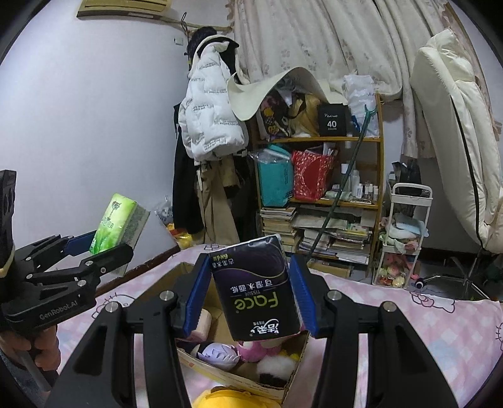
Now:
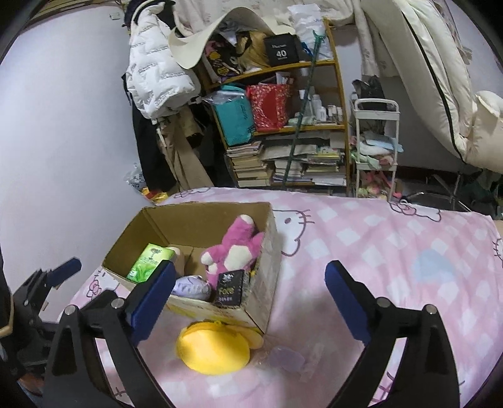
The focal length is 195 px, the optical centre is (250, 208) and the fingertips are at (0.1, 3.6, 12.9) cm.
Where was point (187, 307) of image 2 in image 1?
[217, 374]
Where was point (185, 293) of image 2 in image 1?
[219, 360]
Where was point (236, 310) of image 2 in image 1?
[279, 390]
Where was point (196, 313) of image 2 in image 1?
[224, 380]
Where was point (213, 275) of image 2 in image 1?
[246, 350]
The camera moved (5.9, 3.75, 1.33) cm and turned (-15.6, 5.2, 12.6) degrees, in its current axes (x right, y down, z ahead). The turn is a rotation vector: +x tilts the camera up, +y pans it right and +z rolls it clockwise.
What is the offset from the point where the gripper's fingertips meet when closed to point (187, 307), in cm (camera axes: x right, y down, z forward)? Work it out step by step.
Same point in image 1: (217, 374)
Lens distortion: too large to triangulate
Estimated depth ≈ 18.9 cm
Right of the camera ≈ -7.0 cm
Down from the camera ≈ 11.0 cm
Offset = (right, down, depth) - fingertips = (-7.0, 11.0, 18.9) - (0.1, 3.6, 12.9) = (-7.1, 7.4, 6.0) cm
Between the fingers? no
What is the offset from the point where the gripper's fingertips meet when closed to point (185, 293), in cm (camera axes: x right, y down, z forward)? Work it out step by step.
Same point in image 1: (219, 360)
Lens distortion: too large to triangulate
Estimated depth ≈ 22.5 cm
Right of the camera ≈ -8.4 cm
Down from the camera ≈ 11.0 cm
Offset = (right, down, depth) - fingertips = (-8.4, 11.0, 22.5) - (0.1, 3.6, 12.9) = (-8.5, 7.4, 9.6) cm
Between the fingers? no
